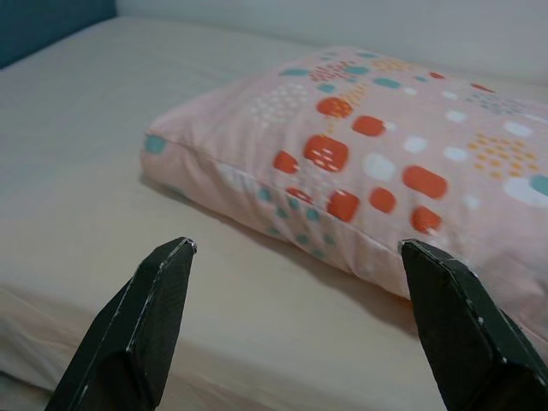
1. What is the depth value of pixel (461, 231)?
I'd estimate 28 cm.
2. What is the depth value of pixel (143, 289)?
I'd estimate 8 cm.
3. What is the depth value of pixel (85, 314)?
I'd estimate 35 cm.
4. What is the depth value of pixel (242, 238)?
I'd estimate 41 cm.
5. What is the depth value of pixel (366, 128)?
I'd estimate 34 cm.
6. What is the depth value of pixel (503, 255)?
I'd estimate 27 cm.
